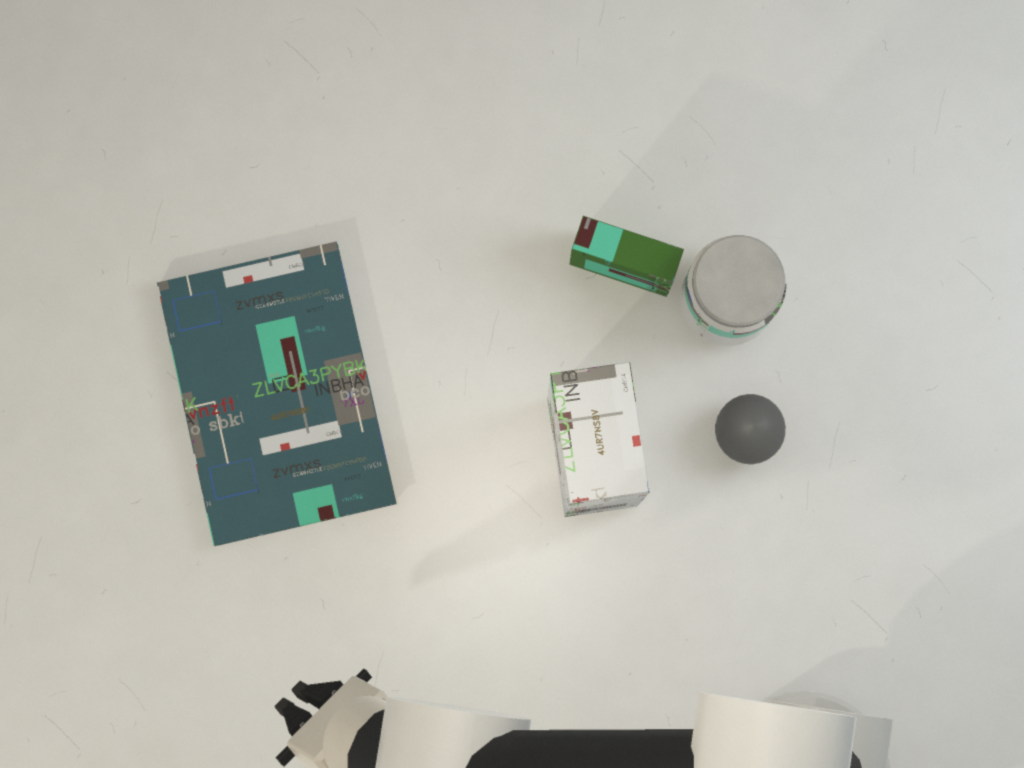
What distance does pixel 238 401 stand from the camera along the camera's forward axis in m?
1.763

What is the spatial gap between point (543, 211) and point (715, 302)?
190 millimetres

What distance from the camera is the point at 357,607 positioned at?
175.6 centimetres

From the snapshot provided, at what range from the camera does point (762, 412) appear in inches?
67.74

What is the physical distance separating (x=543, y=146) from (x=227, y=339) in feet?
1.007

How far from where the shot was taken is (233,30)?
5.953ft

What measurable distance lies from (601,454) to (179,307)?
1.303ft

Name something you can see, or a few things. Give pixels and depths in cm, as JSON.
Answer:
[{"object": "box", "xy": [625, 256], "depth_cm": 171.9}, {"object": "ball", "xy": [750, 429], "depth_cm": 171.6}]

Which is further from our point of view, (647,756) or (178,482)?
(178,482)

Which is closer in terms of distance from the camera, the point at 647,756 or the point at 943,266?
the point at 647,756

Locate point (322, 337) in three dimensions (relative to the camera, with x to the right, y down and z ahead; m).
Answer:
(-0.155, -0.038, 1.770)

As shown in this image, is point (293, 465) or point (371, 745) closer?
point (371, 745)

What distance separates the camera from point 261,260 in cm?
177.7

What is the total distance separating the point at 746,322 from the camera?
66.27 inches

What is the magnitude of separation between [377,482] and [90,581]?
0.812 ft

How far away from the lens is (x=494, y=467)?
69.67 inches

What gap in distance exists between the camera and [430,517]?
69.48 inches

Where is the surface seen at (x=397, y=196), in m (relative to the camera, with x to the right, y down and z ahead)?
(-0.095, -0.156, 1.797)
